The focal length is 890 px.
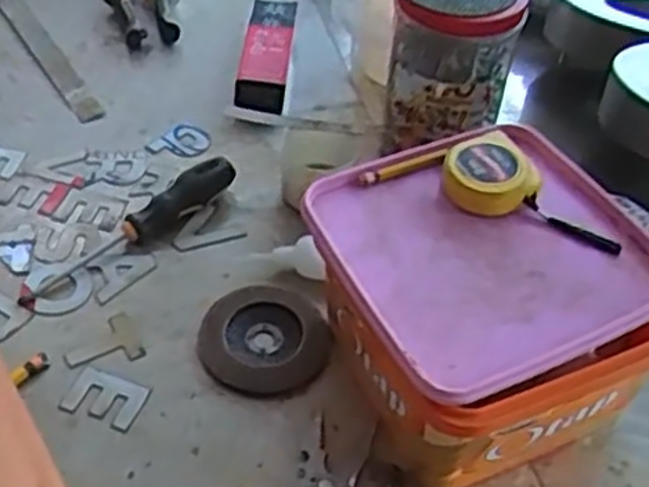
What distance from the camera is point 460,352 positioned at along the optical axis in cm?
51.1

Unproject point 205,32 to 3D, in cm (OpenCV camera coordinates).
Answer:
(-12.2, -21.7, 91.0)

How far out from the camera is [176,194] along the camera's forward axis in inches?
28.88

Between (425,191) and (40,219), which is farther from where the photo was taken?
(40,219)

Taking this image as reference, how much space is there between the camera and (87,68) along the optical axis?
0.89 meters

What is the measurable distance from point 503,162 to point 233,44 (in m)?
0.39

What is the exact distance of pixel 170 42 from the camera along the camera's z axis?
921 millimetres

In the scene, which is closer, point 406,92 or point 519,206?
point 519,206

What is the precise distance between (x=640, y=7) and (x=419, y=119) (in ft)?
1.08

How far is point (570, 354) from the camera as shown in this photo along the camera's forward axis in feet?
1.69

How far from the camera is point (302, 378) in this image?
640 millimetres

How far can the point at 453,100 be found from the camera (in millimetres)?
732

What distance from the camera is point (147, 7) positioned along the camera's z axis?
3.105 ft

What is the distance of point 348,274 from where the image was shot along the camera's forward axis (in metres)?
0.54

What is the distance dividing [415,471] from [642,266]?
19.7 centimetres

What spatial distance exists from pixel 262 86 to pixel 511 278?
38.5cm

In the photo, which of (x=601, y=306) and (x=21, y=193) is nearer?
(x=601, y=306)

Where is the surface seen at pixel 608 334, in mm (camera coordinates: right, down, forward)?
(166, 53, 522)

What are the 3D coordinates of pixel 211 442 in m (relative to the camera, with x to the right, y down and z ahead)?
(-0.078, 0.136, 0.605)

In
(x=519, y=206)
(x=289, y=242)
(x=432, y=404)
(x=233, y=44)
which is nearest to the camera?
(x=432, y=404)

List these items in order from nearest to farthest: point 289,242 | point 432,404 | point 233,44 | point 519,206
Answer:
point 432,404 < point 519,206 < point 289,242 < point 233,44

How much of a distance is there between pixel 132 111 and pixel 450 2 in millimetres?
314
